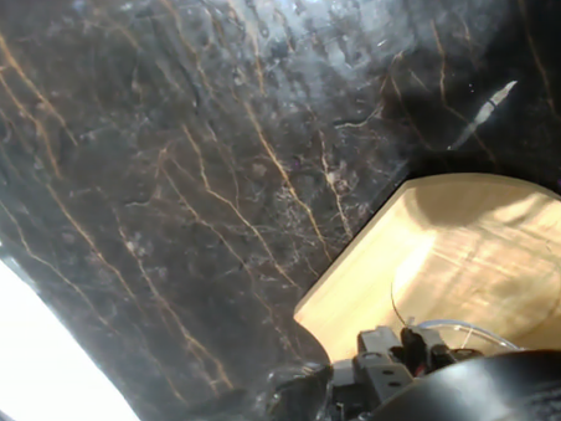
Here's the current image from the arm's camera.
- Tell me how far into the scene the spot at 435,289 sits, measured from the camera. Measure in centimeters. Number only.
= 34.3
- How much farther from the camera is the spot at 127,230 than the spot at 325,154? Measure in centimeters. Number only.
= 5.5
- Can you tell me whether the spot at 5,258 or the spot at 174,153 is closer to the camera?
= spot at 174,153
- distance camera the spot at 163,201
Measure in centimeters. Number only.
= 35.8
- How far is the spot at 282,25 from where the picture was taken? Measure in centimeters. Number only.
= 28.9
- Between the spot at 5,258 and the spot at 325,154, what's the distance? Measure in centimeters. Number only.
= 24.7
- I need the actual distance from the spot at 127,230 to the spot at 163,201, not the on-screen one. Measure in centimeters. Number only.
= 3.7
